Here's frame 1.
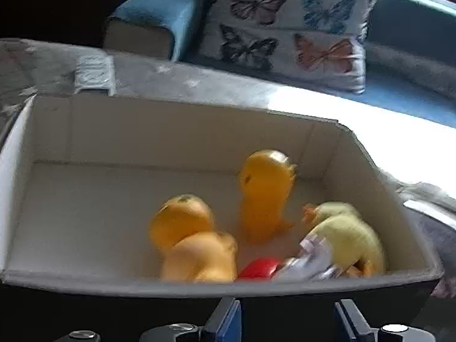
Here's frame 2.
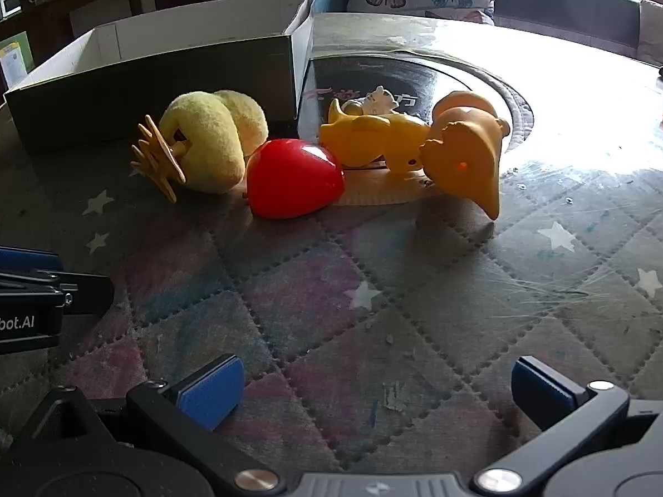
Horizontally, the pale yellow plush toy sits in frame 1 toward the right.
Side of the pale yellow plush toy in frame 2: left.
